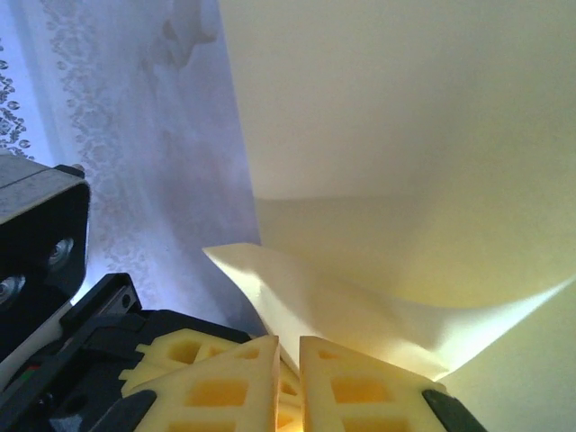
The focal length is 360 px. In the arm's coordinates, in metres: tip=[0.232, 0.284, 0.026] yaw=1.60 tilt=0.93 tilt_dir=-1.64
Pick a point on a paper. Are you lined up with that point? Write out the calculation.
Paper: pixel (360, 298)
Where the gripper would land if lowered vertically: (324, 335)
Error right in the image: about 0.008 m
Error up in the image: about 0.016 m
Image right, in the arm's axes = (cos(yaw), sin(yaw)) = (cos(1.60), sin(1.60)) = (-0.029, 1.000)
Image up, in the arm's axes = (-sin(yaw), cos(yaw)) = (-1.000, -0.029)
Move = error right * image right + error up * image up = 0.008 * (-0.029, 1.000) + 0.016 * (-1.000, -0.029) = (-0.016, 0.008) m
Target = tip + move = (0.232, 0.284) + (-0.016, 0.008) = (0.216, 0.292) m
Length of the move = sqrt((-0.016)^2 + 0.008^2) = 0.018 m
Lined up (within 0.02 m)? 0.018 < 0.02, so yes
